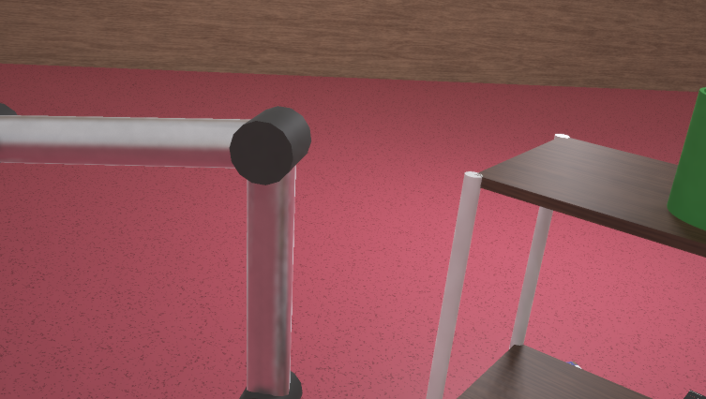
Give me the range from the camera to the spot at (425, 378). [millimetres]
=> 1202
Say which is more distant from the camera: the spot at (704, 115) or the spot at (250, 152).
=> spot at (250, 152)
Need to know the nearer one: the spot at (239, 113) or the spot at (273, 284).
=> spot at (273, 284)
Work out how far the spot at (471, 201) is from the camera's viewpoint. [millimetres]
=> 591
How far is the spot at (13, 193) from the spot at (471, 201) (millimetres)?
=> 1491
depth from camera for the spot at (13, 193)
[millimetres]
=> 1758
